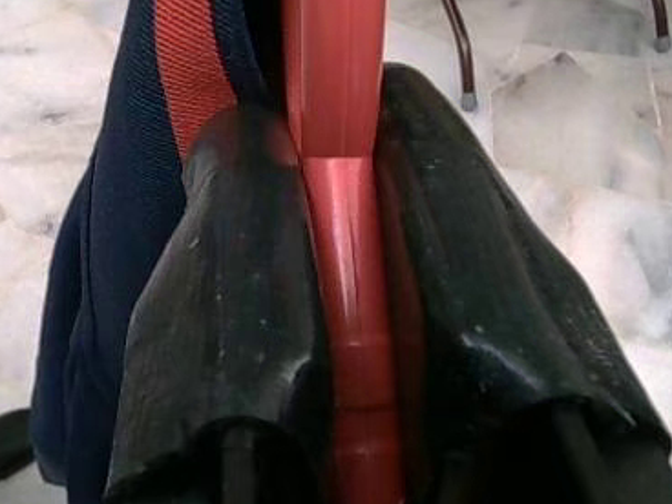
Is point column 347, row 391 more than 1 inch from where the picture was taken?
Yes
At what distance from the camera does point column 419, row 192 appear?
2.7 inches
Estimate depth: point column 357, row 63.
2.7 inches
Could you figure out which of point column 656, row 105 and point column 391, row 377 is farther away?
Point column 656, row 105
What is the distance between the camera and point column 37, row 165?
41.1 inches
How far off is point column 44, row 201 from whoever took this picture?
39.9 inches
